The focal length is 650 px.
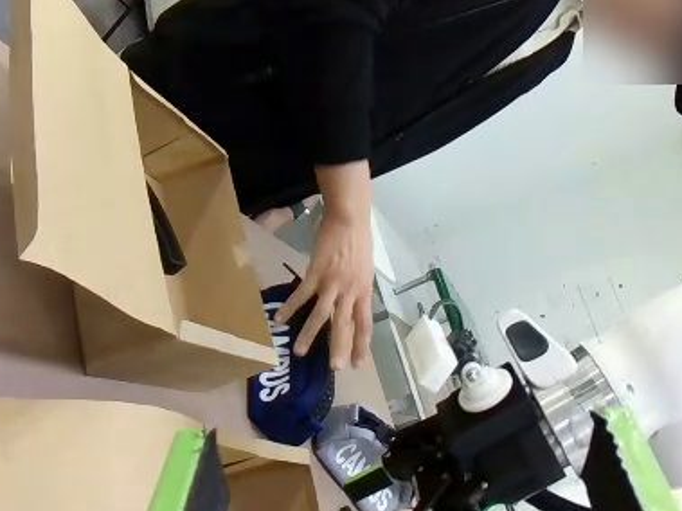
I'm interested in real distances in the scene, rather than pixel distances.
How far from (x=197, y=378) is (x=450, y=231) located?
139.71 inches

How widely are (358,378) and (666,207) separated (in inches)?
123.82

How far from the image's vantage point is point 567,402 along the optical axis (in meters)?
0.432

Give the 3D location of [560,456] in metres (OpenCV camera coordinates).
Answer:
(0.153, 0.141, 0.425)

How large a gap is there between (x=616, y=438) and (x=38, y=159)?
0.274m

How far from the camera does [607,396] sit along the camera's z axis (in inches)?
16.46

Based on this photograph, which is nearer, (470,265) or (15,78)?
(15,78)

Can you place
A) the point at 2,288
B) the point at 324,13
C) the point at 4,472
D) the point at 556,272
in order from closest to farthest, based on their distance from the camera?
the point at 4,472, the point at 2,288, the point at 324,13, the point at 556,272

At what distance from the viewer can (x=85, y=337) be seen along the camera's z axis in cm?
46.8

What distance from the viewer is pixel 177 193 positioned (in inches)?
26.84

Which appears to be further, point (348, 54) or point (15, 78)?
point (348, 54)

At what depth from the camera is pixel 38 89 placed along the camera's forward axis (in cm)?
30.7

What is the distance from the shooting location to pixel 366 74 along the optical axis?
0.699 meters

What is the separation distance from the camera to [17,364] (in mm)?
396

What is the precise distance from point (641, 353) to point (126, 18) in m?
2.587

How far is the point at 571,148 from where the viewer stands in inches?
143.60

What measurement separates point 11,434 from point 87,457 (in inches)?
1.98

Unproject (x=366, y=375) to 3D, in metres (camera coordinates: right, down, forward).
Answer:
(0.046, 0.224, 1.211)

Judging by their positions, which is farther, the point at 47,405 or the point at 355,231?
the point at 355,231

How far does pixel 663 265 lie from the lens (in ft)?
11.364

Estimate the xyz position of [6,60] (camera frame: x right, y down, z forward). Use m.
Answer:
(-0.286, -0.166, 0.489)

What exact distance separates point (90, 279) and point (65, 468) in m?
0.101

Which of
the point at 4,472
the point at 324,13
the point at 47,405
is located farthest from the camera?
the point at 324,13
